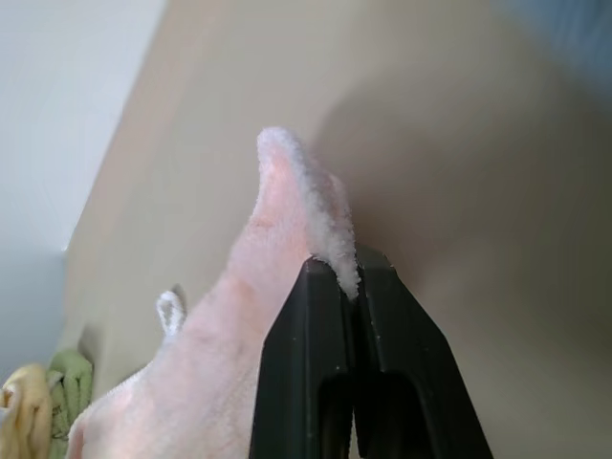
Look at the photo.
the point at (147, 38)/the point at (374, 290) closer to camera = The point at (374, 290).
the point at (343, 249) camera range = 3 inches.
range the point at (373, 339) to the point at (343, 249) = 1 inch.
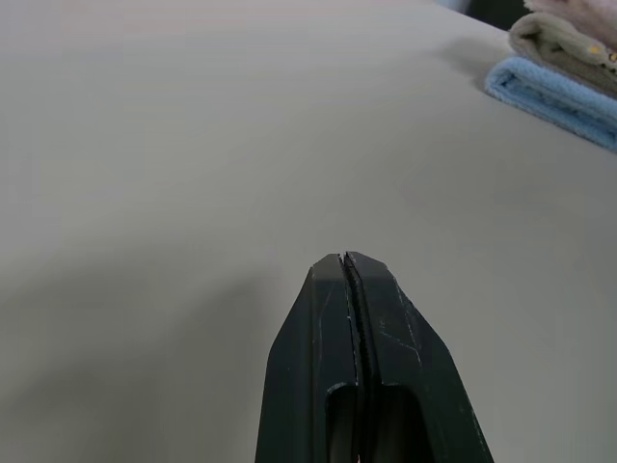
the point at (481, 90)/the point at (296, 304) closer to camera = The point at (296, 304).
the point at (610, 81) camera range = 13 inches.
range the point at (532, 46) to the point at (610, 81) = 3 inches.
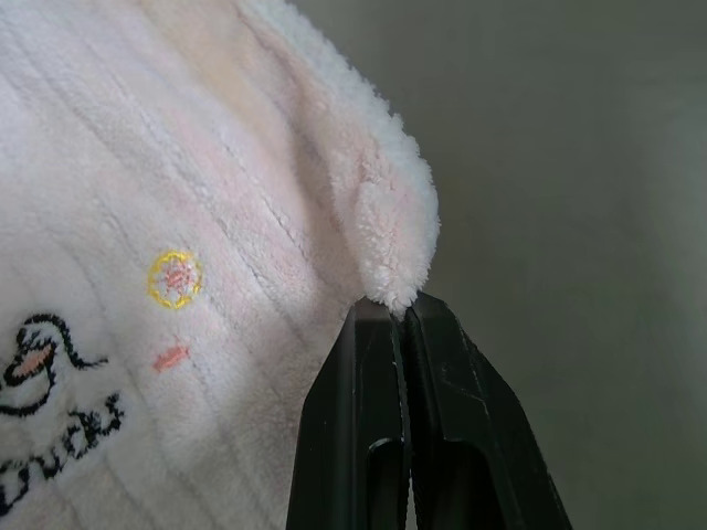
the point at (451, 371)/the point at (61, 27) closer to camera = The point at (451, 371).
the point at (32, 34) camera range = 5 inches.
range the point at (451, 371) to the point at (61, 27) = 5 inches.
